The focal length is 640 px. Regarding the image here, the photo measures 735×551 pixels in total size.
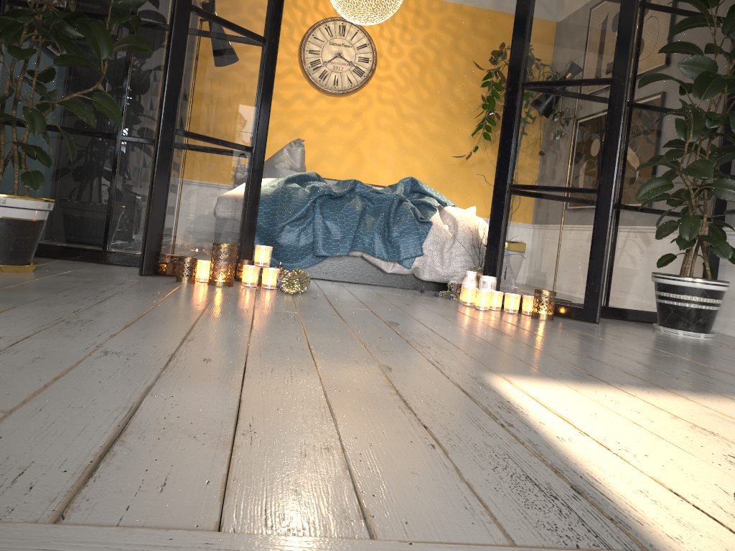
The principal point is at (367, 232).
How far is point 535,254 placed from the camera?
10.9 ft

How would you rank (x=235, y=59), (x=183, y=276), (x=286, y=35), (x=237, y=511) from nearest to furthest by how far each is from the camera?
(x=237, y=511) → (x=183, y=276) → (x=235, y=59) → (x=286, y=35)

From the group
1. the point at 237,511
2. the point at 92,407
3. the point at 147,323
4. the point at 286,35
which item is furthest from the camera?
the point at 286,35

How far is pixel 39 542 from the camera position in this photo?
1.90 ft

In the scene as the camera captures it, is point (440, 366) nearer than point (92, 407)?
No

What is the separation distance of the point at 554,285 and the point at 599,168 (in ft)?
2.08

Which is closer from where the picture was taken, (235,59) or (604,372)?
(604,372)

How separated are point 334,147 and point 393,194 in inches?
85.2

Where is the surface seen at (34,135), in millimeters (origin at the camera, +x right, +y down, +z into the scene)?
(-1252, -365, 2390)

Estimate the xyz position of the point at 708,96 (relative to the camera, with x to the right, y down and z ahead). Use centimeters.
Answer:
(155, -62, 289)

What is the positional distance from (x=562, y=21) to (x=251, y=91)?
1.66 m

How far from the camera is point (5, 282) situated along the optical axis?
2.15 meters

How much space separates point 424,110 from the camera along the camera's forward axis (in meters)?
6.12

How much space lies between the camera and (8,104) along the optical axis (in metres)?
3.08

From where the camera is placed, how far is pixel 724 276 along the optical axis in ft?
11.9

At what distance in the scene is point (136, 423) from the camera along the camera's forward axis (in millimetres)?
937

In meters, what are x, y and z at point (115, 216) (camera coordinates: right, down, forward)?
(-1.26, -0.08, 3.17)

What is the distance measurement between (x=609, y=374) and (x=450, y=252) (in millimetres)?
2041

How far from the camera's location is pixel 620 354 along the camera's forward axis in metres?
2.23

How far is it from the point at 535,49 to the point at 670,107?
90 centimetres

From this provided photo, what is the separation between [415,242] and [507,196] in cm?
62

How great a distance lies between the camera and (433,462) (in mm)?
908

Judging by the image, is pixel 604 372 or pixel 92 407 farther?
pixel 604 372
